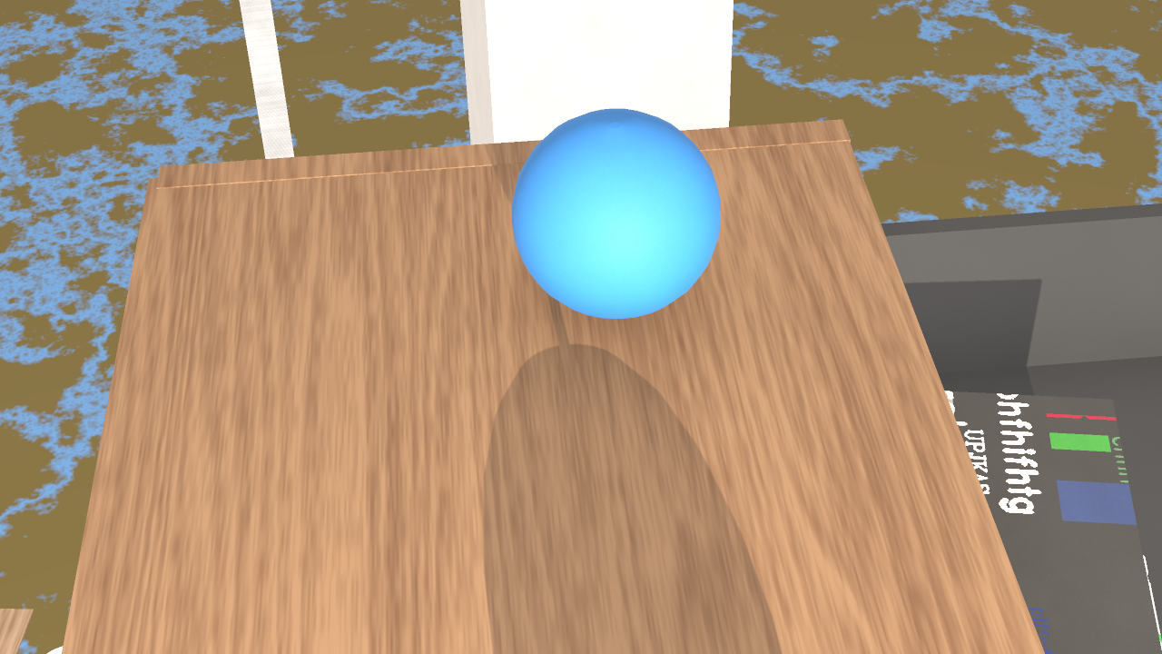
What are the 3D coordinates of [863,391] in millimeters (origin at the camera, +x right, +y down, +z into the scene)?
(87, 20, 535)

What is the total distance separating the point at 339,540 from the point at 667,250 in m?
0.13

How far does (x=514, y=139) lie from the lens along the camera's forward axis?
188.2cm

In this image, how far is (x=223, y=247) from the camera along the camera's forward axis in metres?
0.60

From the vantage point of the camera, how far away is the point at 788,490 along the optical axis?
19.78 inches

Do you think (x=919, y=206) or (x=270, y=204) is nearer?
(x=270, y=204)

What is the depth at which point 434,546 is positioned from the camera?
19.23 inches

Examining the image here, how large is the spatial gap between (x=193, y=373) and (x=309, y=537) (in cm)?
8.5

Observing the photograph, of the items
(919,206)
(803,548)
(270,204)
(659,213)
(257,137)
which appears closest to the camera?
(803,548)

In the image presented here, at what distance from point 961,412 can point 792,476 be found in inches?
3.51

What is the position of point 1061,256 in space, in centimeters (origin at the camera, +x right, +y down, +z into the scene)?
(18.4, -2.7, 66.5)

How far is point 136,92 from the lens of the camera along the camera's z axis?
2.75 meters

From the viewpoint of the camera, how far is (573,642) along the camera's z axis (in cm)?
46.0

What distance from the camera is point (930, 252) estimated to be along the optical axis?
658mm

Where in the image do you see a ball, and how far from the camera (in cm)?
(615, 213), 52.0 cm

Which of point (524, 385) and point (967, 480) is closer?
point (967, 480)

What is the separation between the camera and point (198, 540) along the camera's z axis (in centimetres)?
49.2

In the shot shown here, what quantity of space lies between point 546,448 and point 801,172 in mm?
169
